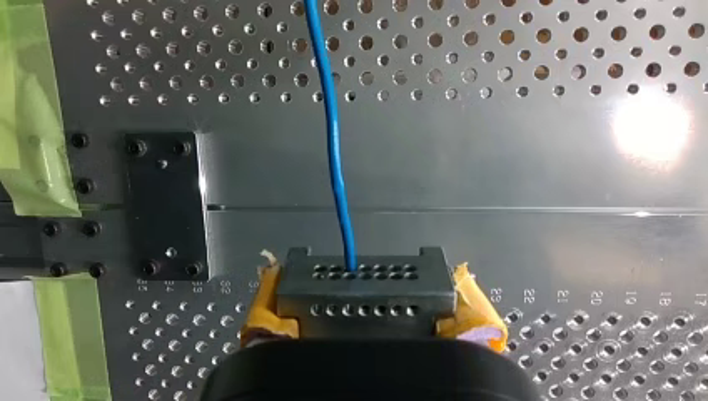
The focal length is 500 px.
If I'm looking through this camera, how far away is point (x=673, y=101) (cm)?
Point (x=673, y=101) sits about 28.2 cm away.
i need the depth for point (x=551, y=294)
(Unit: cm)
Approximately 31.6 cm.
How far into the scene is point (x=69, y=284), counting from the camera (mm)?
About 357 mm from the camera.
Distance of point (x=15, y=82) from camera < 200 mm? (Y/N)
N
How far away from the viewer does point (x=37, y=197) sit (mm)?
342 mm, roughly.
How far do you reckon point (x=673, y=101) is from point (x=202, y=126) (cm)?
The distance is about 27.7 cm.
